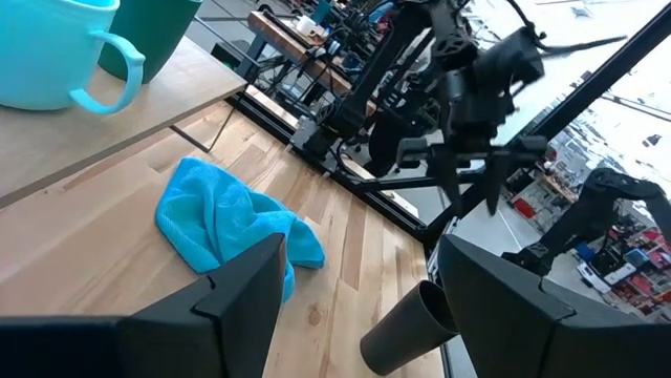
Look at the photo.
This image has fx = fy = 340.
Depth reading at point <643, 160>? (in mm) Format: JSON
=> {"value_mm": 4364}
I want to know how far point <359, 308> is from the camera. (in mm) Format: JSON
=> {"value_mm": 538}
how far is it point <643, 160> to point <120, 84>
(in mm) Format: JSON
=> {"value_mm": 5820}
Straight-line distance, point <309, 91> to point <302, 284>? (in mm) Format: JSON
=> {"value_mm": 2412}
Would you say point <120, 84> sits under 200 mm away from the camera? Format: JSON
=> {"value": false}
